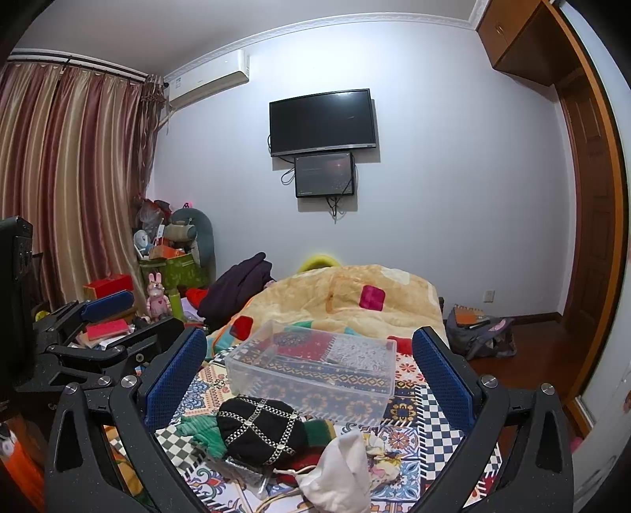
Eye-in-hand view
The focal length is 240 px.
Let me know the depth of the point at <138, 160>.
173 centimeters from the camera.
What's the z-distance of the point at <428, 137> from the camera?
Somewhere near 135 centimeters.
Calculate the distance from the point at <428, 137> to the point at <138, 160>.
About 243 centimeters apart.
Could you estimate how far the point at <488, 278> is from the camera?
Maybe 143 centimeters.
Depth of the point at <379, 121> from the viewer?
The depth is 142 centimeters.
